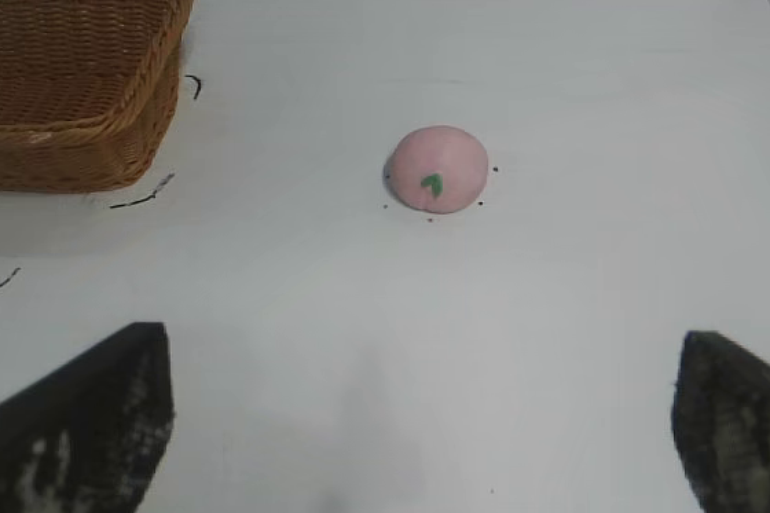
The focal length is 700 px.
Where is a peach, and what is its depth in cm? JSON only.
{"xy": [442, 168], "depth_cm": 46.1}
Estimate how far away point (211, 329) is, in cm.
41.0
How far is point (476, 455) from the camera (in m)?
0.35
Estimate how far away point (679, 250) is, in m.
0.45
